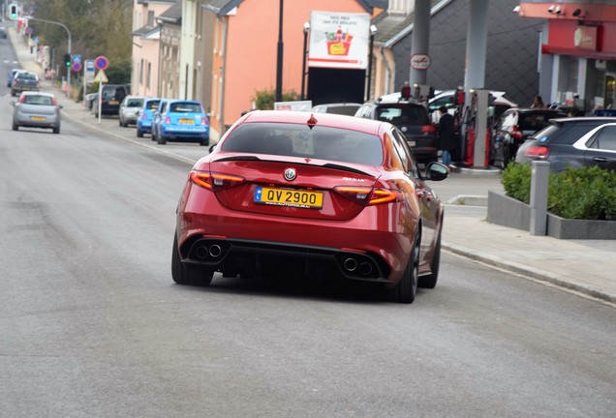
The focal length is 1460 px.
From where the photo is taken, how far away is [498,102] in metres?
48.8

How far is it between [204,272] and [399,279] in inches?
60.2

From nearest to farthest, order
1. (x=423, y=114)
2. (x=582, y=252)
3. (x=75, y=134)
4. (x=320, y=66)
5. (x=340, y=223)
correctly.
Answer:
(x=340, y=223), (x=582, y=252), (x=423, y=114), (x=320, y=66), (x=75, y=134)

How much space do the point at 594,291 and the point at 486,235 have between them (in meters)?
6.13

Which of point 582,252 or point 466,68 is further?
point 466,68

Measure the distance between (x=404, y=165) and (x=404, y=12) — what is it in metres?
51.8

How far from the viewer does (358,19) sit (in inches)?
1853

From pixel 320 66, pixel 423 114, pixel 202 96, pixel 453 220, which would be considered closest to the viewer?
pixel 453 220

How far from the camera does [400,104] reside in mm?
34500

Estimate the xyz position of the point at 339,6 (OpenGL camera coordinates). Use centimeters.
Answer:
(135, 872, -6269)

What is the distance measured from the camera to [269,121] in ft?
37.3

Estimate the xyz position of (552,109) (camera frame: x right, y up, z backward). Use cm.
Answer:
(591, 240, -3528)

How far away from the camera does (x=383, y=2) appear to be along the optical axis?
6391 centimetres

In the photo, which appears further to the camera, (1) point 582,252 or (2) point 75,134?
(2) point 75,134

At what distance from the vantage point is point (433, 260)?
12.7 m

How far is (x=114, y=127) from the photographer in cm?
7119

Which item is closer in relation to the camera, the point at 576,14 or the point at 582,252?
the point at 582,252

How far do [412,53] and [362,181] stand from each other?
104 ft

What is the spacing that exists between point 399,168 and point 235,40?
5079 cm

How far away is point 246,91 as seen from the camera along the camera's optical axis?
62.0 m

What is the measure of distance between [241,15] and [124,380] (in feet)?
179

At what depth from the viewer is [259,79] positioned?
2436 inches

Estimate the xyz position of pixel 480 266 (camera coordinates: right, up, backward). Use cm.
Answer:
(186, -62, -1571)
